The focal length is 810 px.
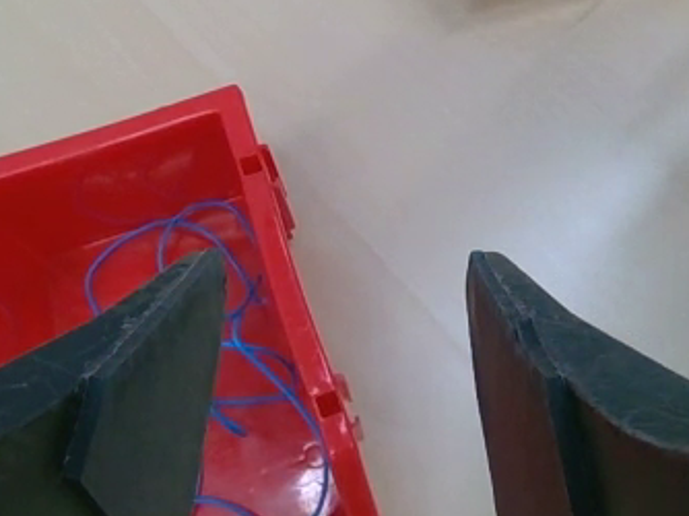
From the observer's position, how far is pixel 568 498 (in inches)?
2.81

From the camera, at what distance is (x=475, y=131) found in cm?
37.2

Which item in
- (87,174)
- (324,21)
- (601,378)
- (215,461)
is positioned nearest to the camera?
(601,378)

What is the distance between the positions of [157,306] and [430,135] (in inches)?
10.82

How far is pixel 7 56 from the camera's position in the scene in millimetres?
401

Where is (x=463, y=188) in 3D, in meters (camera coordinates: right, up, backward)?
(0.054, 0.032, -0.363)

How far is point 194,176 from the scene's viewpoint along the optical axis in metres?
0.33

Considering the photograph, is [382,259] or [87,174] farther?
[382,259]

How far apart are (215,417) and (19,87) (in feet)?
0.63

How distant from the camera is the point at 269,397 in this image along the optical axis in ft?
1.10

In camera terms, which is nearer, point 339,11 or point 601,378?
point 601,378

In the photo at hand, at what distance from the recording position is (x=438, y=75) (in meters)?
0.38

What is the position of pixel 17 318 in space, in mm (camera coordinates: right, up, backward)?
(-125, -23, -317)

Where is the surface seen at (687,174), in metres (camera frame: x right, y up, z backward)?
(0.156, 0.038, -0.358)

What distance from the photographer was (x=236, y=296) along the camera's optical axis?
0.35 meters

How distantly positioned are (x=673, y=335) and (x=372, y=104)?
0.17m

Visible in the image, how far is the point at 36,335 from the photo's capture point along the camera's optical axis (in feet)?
1.09

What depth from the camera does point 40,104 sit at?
39.1 centimetres

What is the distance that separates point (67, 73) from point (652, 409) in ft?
1.23

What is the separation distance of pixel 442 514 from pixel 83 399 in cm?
26.1

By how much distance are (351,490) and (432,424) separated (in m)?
0.08

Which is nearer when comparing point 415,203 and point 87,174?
point 87,174

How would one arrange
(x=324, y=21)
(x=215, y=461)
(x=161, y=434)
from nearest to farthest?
(x=161, y=434)
(x=215, y=461)
(x=324, y=21)
